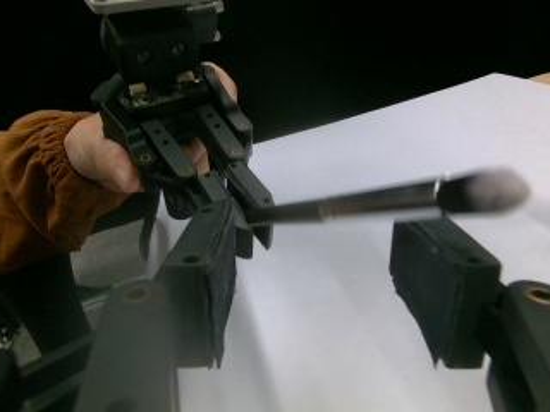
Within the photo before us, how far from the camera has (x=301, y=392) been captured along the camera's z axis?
0.206m

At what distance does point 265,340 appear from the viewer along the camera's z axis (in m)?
0.240

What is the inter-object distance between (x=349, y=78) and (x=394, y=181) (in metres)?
0.531

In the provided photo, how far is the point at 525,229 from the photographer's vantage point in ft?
0.872

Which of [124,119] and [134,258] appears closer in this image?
[124,119]

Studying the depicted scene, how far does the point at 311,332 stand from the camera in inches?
9.33

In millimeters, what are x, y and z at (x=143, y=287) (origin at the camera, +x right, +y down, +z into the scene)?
(-26, 16, 75)

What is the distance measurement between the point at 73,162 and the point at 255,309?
163 millimetres

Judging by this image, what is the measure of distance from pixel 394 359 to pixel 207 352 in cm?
16.0

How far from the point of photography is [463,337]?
68mm

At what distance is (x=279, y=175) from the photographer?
1.399ft

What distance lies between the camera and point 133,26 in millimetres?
187

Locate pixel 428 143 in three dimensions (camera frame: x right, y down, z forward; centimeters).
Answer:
(16.9, -6.9, 40.6)

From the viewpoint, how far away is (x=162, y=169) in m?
0.188

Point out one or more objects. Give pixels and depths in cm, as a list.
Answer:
- makeup brush (399, 199): 7.2 cm

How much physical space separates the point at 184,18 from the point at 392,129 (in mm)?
321

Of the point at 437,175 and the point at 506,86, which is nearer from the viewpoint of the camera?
the point at 437,175

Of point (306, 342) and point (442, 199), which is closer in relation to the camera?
point (442, 199)
